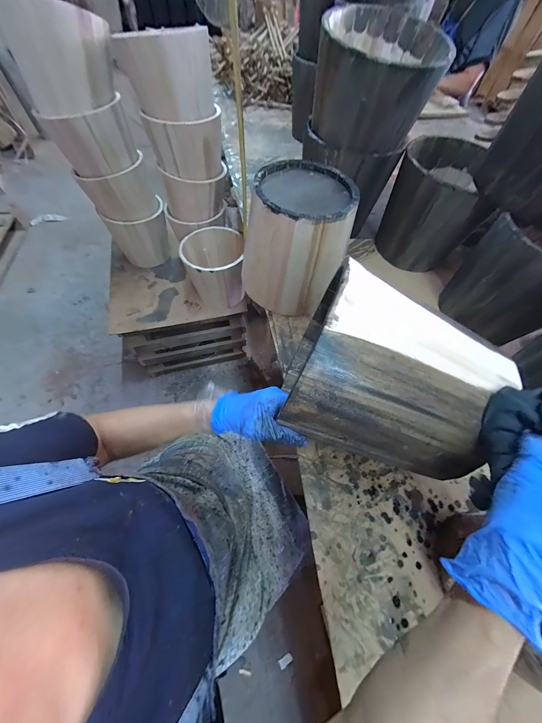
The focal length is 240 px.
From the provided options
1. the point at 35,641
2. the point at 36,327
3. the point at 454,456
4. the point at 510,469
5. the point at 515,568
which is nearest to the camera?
the point at 35,641

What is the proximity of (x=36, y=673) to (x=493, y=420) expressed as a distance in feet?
1.12

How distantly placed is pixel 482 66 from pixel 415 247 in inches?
54.31

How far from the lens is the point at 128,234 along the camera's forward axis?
0.89 meters

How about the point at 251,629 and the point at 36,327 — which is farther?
the point at 36,327

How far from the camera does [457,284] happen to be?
1.679 feet

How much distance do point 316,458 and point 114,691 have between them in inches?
11.88

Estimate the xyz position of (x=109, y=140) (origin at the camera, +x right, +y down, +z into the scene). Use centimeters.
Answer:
(-47.6, -64.8, 71.2)

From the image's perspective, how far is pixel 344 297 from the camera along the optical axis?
213 mm

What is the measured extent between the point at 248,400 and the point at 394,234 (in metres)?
0.55

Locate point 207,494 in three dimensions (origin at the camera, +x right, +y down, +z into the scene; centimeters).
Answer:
(-12.4, 26.1, 47.4)

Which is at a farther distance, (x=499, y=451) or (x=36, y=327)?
(x=36, y=327)

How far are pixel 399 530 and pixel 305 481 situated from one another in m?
0.15

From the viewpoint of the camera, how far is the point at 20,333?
1.22 meters

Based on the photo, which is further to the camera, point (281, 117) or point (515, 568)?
point (281, 117)

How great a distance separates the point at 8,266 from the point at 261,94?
154.1cm

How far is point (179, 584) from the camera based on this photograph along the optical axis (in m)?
0.20

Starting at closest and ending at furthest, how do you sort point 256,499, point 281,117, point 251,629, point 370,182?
point 251,629, point 370,182, point 256,499, point 281,117

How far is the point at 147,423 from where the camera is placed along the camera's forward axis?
1.010 feet

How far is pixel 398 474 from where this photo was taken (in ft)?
1.26

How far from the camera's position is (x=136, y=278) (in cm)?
99.3

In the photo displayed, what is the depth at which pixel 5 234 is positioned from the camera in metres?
1.42

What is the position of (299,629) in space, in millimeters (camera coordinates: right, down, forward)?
(98, 906, 821)
